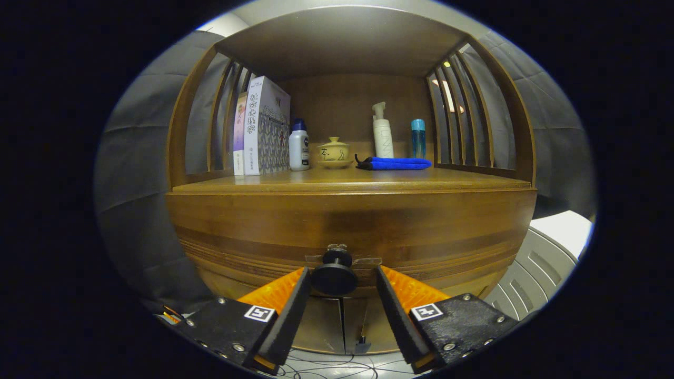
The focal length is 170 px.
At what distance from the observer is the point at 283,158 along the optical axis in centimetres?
38.7

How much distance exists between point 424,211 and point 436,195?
20 millimetres

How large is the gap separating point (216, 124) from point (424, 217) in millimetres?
401

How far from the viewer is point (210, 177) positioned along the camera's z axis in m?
0.259

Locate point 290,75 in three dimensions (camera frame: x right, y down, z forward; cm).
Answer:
(-16.1, -43.7, 39.0)

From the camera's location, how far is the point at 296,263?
0.536ft

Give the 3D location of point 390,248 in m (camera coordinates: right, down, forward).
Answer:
(0.046, 0.058, 0.155)

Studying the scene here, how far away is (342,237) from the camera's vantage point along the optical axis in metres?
0.155

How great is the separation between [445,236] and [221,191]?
248 millimetres

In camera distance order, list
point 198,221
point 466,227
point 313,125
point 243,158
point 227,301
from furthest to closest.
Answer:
point 313,125
point 243,158
point 198,221
point 466,227
point 227,301

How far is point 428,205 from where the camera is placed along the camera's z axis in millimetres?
143

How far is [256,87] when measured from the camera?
0.807 feet

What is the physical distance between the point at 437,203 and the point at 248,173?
30.7 cm

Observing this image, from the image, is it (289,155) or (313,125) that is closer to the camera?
(289,155)

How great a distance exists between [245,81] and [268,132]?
218 millimetres

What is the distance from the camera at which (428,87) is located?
38.0 centimetres

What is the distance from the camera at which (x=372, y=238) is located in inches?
6.04

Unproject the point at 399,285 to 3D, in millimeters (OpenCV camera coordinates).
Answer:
(43, 75, 107)

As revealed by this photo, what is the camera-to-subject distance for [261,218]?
156mm

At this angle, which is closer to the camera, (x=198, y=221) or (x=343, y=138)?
(x=198, y=221)

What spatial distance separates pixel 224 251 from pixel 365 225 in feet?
0.587

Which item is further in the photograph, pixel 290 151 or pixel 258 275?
pixel 290 151

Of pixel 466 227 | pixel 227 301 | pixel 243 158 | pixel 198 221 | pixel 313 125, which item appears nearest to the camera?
pixel 227 301
